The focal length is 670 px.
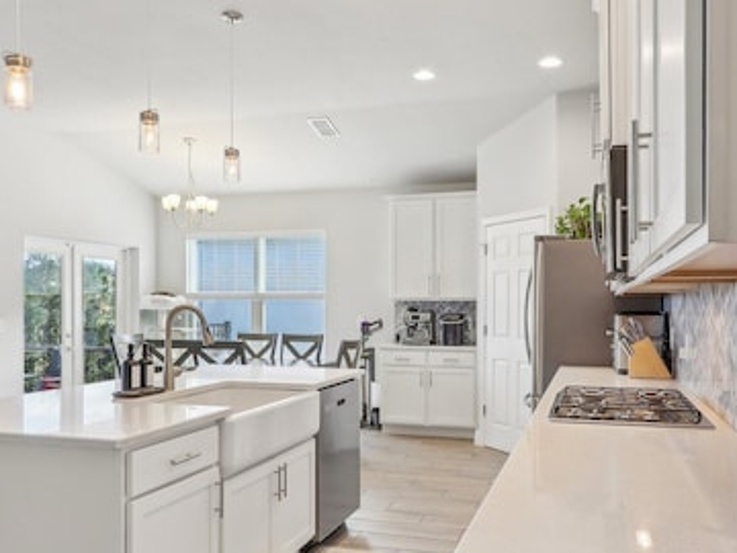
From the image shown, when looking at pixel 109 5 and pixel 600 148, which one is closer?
pixel 600 148

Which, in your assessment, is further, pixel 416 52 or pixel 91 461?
pixel 416 52

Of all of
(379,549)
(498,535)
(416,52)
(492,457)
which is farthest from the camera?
(492,457)

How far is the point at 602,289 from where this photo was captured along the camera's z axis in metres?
3.72

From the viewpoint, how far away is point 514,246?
18.3 feet

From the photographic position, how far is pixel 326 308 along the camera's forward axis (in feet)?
25.1

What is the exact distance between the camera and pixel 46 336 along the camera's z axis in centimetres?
661

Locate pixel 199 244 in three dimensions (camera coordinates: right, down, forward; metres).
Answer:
(-2.00, -0.37, 8.21)

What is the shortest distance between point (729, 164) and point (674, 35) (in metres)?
0.22

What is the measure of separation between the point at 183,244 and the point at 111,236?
922mm

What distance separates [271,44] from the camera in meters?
4.40

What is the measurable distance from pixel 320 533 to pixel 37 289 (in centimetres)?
442

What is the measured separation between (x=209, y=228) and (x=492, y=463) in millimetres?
4554

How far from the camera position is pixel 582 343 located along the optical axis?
375cm

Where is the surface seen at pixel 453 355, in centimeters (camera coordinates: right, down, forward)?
(81, 75, 632)

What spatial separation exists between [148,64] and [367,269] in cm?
341

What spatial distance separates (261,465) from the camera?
275 centimetres

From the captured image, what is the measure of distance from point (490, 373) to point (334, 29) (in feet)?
10.3

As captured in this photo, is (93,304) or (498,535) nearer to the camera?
(498,535)

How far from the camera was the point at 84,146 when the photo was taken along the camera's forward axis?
7000 mm

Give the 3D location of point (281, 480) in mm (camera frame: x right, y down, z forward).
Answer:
(-375, 891, 2933)

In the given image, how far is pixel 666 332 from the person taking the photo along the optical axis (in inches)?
137

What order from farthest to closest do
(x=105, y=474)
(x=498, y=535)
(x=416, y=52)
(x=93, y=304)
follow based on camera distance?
(x=93, y=304)
(x=416, y=52)
(x=105, y=474)
(x=498, y=535)
